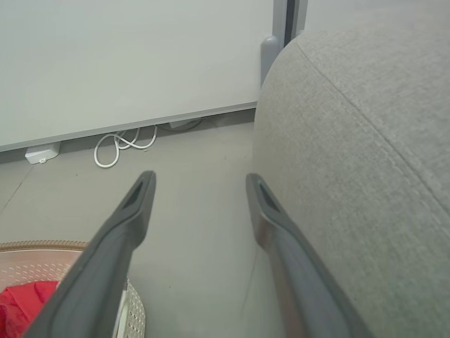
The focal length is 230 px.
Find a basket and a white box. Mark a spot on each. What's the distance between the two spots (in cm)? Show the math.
Basket: pixel (12, 246), depth ≈ 32.6 cm
White box: pixel (41, 154), depth ≈ 71.2 cm
Gap across the image ≈ 27.9 cm
Depth gap = 71.2 - 32.6 = 38.6 cm
Total distance = sqrt(gap across the image^2 + depth gap^2) = sqrt(27.9^2 + 38.6^2) = 47.6 cm
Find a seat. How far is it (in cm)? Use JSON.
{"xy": [397, 140], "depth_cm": 11.5}
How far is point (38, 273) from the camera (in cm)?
37.1
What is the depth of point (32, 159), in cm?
71.5
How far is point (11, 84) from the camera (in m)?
0.551
